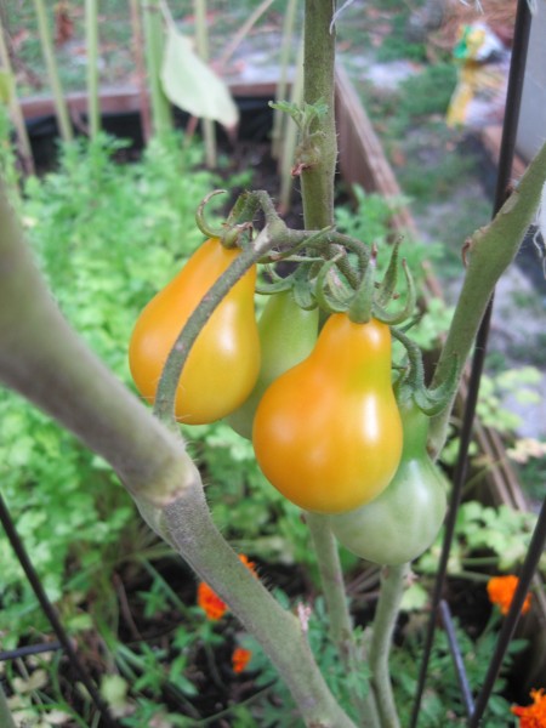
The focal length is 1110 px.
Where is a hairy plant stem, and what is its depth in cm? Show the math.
Pixel: (340, 613)
Opposite edges: (313, 513), (369, 727)
Size in pixels = √((369 − 313)² + (727 − 513)²) = 221 px
True size ≈ 7.3 cm
Distance = focal length × true size / size in pixels = 1110 × 7.3 / 221 = 36.7 cm
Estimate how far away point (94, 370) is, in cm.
21.5
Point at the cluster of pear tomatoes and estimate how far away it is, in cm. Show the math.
Pixel: (301, 405)
Opposite edges: (168, 284), (439, 527)
Size in pixels = √((439 − 168)² + (527 − 284)²) = 364 px
True size ≈ 8.7 cm
Distance = focal length × true size / size in pixels = 1110 × 8.7 / 364 = 26.5 cm
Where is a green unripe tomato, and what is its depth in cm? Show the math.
Pixel: (399, 505)
Opposite edges: (373, 562), (427, 417)
Size in pixels = √((427 − 373)² + (562 − 417)²) = 155 px
True size ≈ 4.0 cm
Distance = focal length × true size / size in pixels = 1110 × 4.0 / 155 = 28.6 cm
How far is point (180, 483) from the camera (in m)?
0.241
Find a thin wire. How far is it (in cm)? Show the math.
Pixel: (456, 657)
Opposite edges: (442, 599), (471, 714)
Size in pixels = √((471 − 442)² + (714 − 599)²) = 119 px
True size ≈ 4.6 cm
Distance = focal length × true size / size in pixels = 1110 × 4.6 / 119 = 42.9 cm
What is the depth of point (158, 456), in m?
0.235
